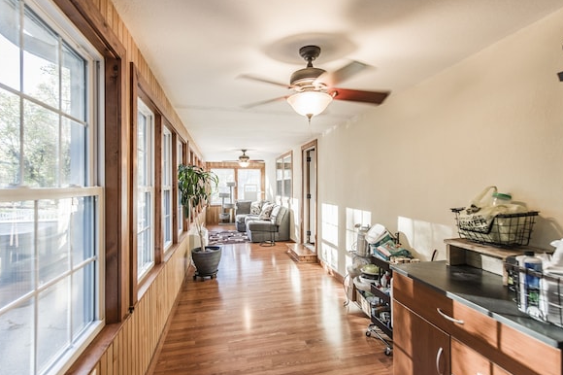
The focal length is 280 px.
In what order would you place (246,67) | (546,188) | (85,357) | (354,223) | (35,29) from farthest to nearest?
(354,223) → (246,67) → (546,188) → (85,357) → (35,29)

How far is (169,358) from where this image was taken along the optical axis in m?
2.34

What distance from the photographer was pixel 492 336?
4.06 feet

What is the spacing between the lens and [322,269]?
4876 millimetres

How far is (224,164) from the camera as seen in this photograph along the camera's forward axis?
10.6 m

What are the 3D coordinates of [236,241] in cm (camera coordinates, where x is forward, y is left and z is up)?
(719, 117, -140)

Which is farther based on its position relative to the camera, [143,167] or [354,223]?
[354,223]

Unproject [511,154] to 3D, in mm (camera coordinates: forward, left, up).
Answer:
(1756, -1445, 205)

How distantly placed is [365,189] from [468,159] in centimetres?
150

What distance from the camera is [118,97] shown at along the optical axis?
1523 mm

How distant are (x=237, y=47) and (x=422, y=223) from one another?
6.93ft

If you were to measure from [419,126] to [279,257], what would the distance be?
151 inches

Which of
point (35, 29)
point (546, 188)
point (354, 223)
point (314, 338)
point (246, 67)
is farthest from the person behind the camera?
point (354, 223)

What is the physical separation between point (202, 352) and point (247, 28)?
2552 mm

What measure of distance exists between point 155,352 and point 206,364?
458 millimetres

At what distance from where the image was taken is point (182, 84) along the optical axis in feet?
8.40

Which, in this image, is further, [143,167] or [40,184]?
[143,167]

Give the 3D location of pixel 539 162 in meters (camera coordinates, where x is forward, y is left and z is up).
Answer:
(1.60, -1.48, 0.14)

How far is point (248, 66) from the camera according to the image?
217 cm

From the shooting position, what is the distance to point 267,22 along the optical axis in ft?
5.23

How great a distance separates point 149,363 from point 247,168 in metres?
9.06

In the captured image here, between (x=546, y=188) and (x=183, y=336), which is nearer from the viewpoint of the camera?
(x=546, y=188)

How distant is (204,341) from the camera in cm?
259
